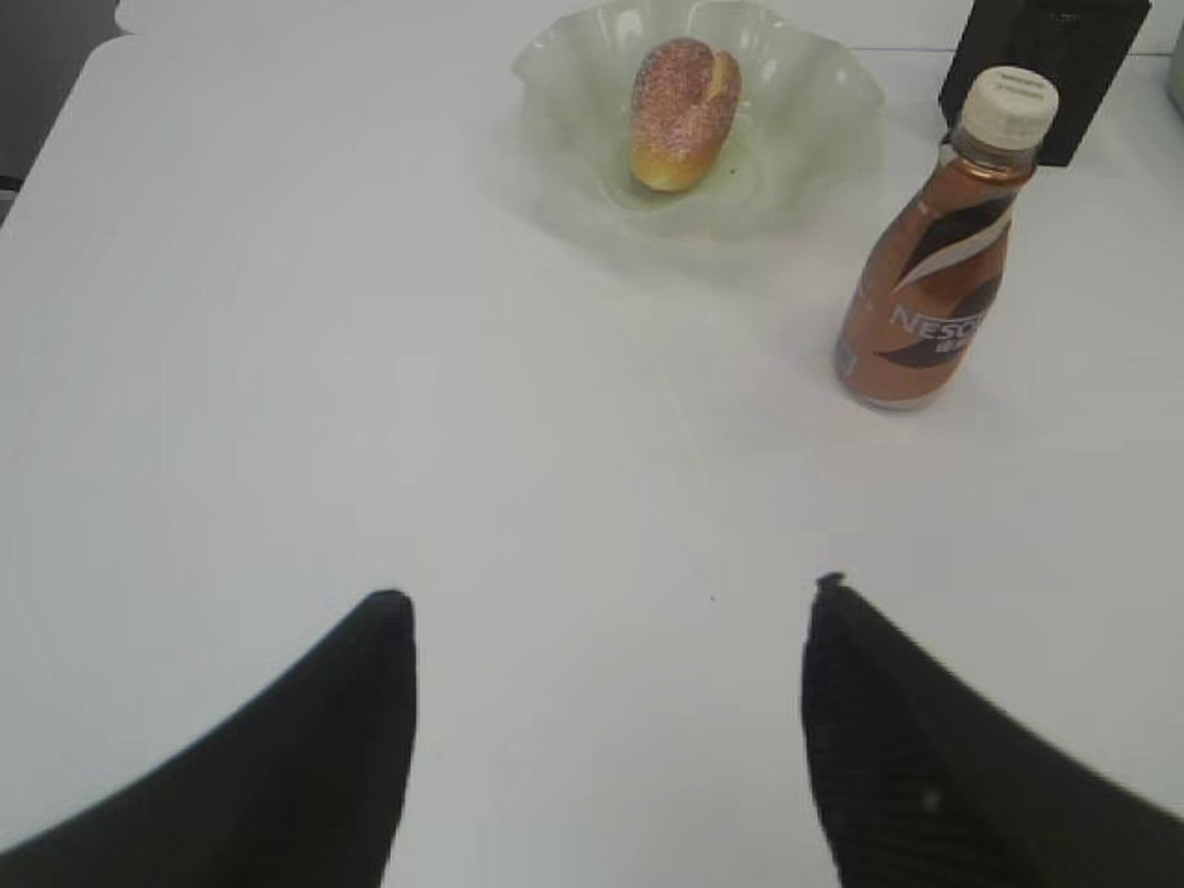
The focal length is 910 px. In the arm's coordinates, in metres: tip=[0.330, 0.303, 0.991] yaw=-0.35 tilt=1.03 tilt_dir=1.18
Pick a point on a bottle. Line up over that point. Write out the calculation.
Bottle: pixel (931, 278)
Where the gripper would land: below the picture
Error right in the picture ≈ 0.150 m
Error up in the picture ≈ 0.236 m
Picture right, in the arm's axes = (cos(yaw), sin(yaw)) = (cos(-0.35), sin(-0.35)) = (0.939, -0.343)
Picture up, in the arm's axes = (-sin(yaw), cos(yaw)) = (0.343, 0.939)
Move = error right * picture right + error up * picture up = 0.150 * (0.939, -0.343) + 0.236 * (0.343, 0.939) = (0.222, 0.170) m
Target = tip + move = (0.330, 0.303) + (0.222, 0.170) = (0.552, 0.473) m
Length of the move = sqrt(0.222^2 + 0.170^2) = 0.280 m
Lined up already (within 0.02 m)? 0.280 >= 0.02, so no
